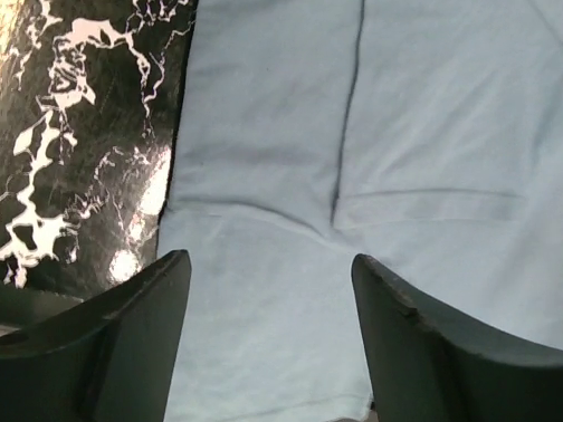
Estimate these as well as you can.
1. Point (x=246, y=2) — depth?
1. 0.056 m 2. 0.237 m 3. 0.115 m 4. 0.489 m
2.
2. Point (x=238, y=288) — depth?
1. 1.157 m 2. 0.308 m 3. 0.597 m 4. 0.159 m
2.
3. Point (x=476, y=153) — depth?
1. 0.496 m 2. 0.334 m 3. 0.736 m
2.
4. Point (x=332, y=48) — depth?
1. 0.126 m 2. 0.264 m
2.
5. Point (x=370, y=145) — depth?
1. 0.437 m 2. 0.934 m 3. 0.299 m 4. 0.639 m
3.
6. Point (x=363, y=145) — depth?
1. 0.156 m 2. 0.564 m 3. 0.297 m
3.
